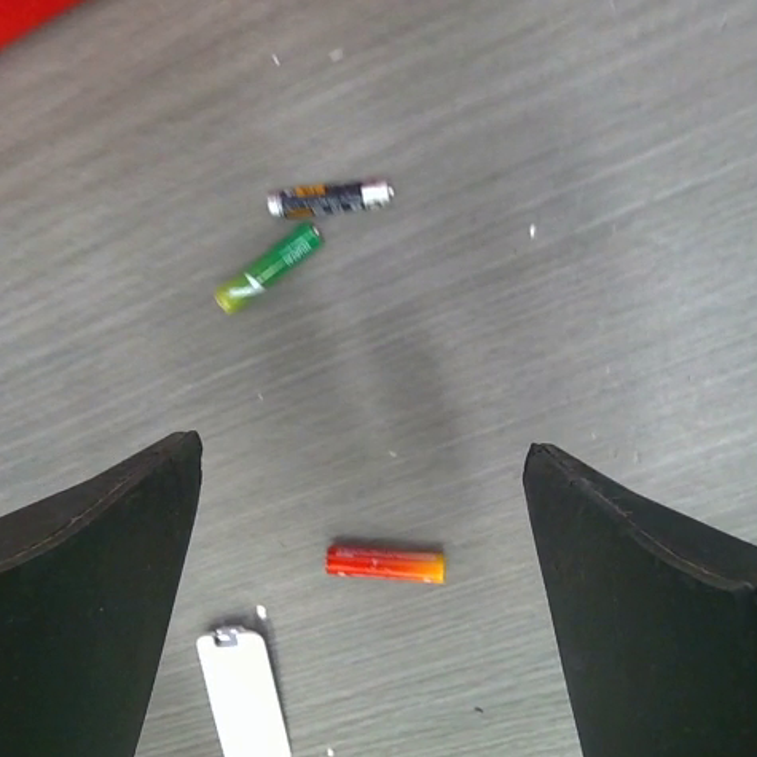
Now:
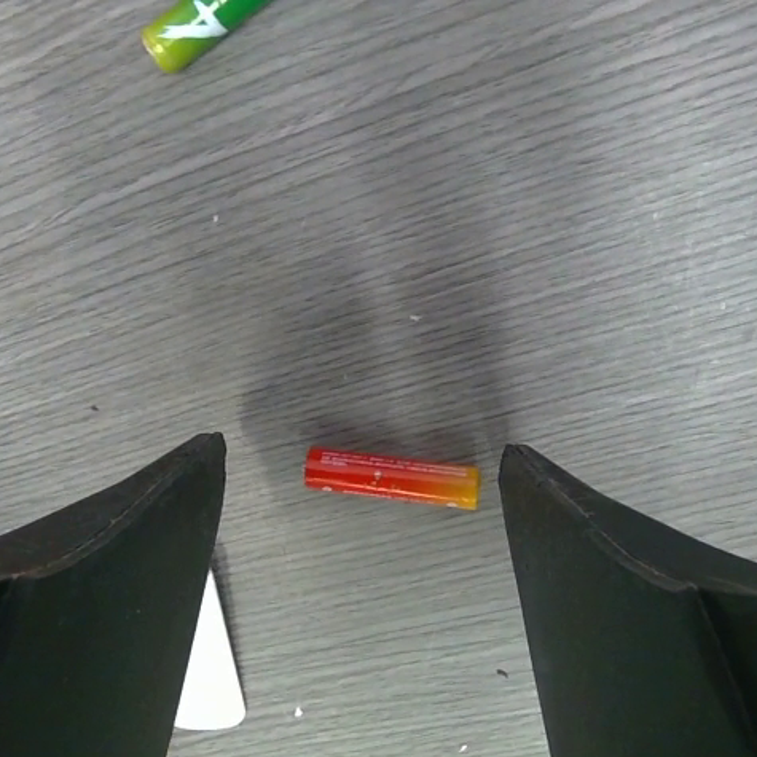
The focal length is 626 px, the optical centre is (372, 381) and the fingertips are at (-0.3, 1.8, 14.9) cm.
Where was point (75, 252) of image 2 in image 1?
[169, 422]
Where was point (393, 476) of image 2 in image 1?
[386, 563]
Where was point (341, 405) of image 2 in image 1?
[348, 515]
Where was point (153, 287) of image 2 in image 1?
[220, 443]
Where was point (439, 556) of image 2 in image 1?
[423, 621]
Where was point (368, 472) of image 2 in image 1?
[369, 560]
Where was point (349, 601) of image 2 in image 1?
[363, 659]
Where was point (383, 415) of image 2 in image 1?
[377, 520]
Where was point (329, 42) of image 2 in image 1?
[330, 288]
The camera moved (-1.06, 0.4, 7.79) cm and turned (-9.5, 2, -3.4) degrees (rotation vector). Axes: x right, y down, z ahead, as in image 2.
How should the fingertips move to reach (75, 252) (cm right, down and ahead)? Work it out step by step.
In image 1: (169, 422)
Lens distortion: small
Corrected for the turn = (169, 422) rotated by (9.5, -2, 3.4) degrees = (145, 305)
Parallax in x = 145 - 75 = 70 px
Pixels from centre = 145 - 372 = -227 px
Depth = (focal length * move right - pixels from centre * move ahead) / parallax = (626 * (-1.06) - (-227) * 7.79) / 70 = (-663.56 - (-1768.33)) / 70 = 1104.77 / 70 = 15.8 cm
Right of the camera = (x - centre x) * depth / focal length = (75 - 372) * 15.8 / 626 = -7.5 cm
Down from the camera = (y - centre y) * depth / focal length = (252 - 381) * 15.8 / 626 = -3.3 cm
From the fingertips = (right, down, depth) - fingertips = (-7.5, -3.3, 15.8) - (-0.3, 1.8, 14.9) = (-7.2, -5.1, 0.9) cm
Between the fingers? no
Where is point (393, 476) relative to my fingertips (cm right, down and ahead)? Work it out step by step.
In image 1: (386, 563)
Lens distortion: small
Corrected for the turn = (386, 563) rotated by (9.5, -2, 3.4) degrees = (357, 455)
Parallax in x = 357 - 393 = -36 px
Pixels from centre = 357 - 372 = -15 px
Depth = (focal length * move right - pixels from centre * move ahead) / parallax = (626 * (-1.06) - (-15) * 7.79) / (-36) = (-663.56 - (-116.85)) / (-36) = -546.71 / (-36) = 15.2 cm
Right of the camera = (x - centre x) * depth / focal length = (393 - 372) * 15.2 / 626 = 0.5 cm
Down from the camera = (y - centre y) * depth / focal length = (476 - 381) * 15.2 / 626 = 2.3 cm
From the fingertips = (right, down, depth) - fingertips = (0.5, 2.3, 15.2) - (-0.3, 1.8, 14.9) = (0.8, 0.5, 0.3) cm
Between the fingers? yes
